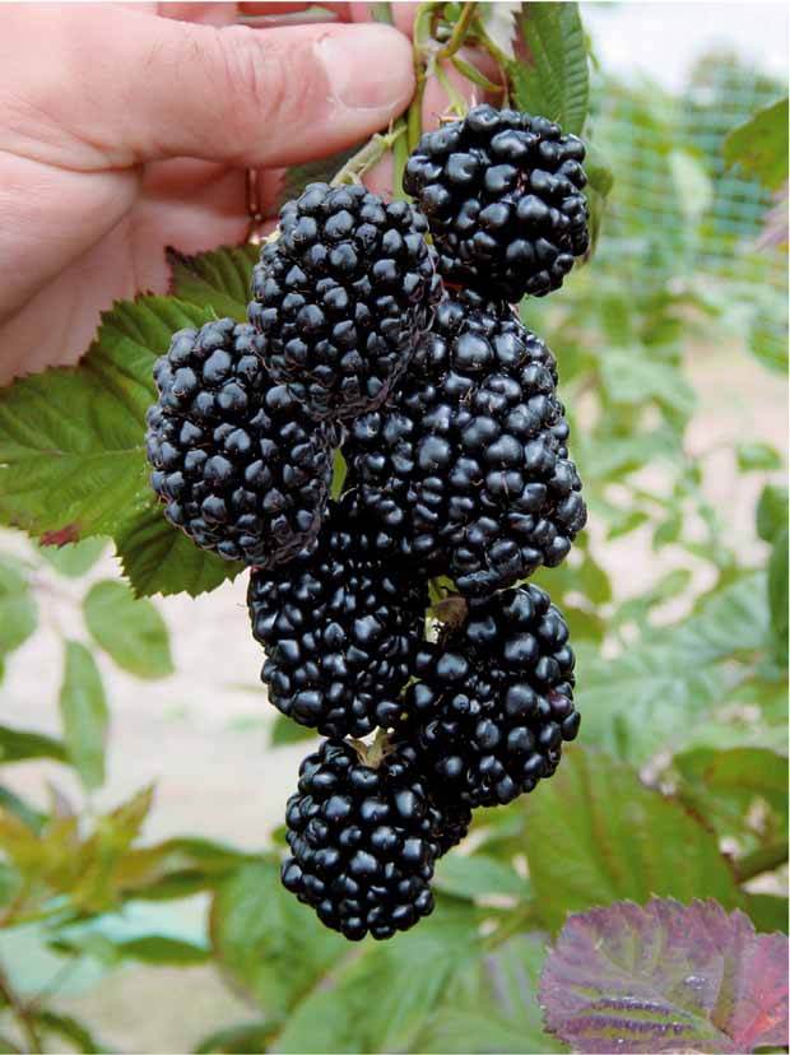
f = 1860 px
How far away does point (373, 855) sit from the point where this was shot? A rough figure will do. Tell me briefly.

Maybe 324mm.

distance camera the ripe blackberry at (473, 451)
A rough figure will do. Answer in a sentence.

I'd estimate 305mm.

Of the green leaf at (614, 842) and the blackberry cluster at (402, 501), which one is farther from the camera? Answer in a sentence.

I think the green leaf.

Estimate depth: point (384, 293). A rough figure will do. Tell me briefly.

306mm.

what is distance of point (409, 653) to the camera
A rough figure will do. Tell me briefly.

Somewhere near 323mm.

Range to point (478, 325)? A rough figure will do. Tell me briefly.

Depth: 312mm.

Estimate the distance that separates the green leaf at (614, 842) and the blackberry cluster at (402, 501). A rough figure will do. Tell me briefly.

roughly 141mm

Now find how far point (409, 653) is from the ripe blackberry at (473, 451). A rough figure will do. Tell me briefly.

Around 40mm.

